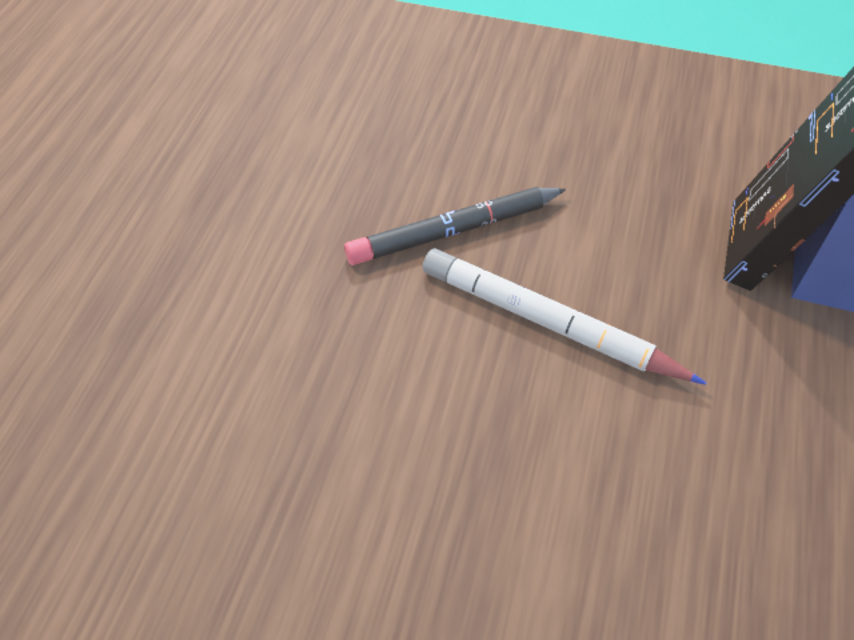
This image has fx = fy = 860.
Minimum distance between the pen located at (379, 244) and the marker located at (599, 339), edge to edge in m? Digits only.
0.009
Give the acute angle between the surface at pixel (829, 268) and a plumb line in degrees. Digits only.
0
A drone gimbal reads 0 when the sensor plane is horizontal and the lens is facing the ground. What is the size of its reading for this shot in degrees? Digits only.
35
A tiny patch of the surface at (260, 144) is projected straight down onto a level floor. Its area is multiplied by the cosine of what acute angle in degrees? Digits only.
0
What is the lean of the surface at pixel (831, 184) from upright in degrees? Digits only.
0
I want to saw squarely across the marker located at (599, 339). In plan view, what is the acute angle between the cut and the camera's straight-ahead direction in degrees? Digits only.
30
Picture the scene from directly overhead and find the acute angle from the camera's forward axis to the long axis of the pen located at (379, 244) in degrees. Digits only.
68
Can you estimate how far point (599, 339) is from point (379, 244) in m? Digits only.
0.110
